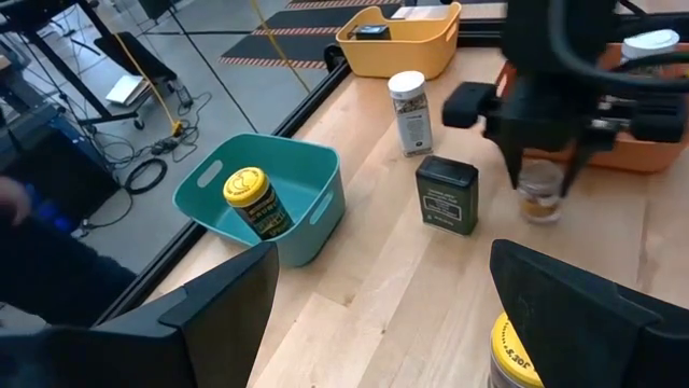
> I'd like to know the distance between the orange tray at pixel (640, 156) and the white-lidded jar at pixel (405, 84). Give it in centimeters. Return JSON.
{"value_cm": 26.1}
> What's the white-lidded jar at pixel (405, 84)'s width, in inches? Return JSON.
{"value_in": 1.6}
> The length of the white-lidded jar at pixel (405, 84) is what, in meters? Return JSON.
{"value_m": 0.112}
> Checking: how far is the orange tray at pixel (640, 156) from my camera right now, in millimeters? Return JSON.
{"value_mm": 358}
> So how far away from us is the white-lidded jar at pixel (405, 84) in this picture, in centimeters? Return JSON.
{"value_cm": 42.5}
